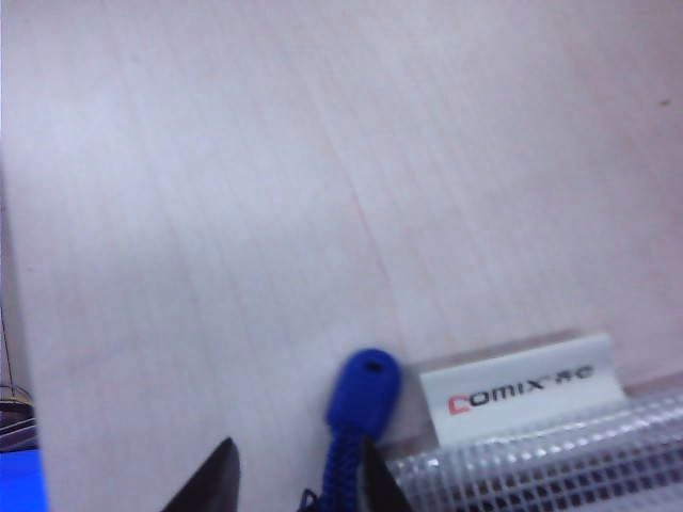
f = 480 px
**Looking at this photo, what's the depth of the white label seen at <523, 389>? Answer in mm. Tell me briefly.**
Close to 114 millimeters.

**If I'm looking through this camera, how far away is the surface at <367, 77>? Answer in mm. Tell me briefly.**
Depth: 142 millimeters.

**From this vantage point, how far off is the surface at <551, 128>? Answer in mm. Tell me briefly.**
It's roughly 126 millimeters from the lens.

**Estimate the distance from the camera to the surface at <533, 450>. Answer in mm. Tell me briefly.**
Roughly 110 millimeters.

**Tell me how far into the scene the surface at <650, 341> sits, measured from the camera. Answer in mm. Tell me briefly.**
The depth is 110 millimeters.

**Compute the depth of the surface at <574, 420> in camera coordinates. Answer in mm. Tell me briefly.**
It's 110 millimeters away.

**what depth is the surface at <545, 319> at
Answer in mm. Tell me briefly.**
Depth: 116 millimeters.

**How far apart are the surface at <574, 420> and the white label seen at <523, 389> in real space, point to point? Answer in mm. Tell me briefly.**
Looks like 12 millimeters.

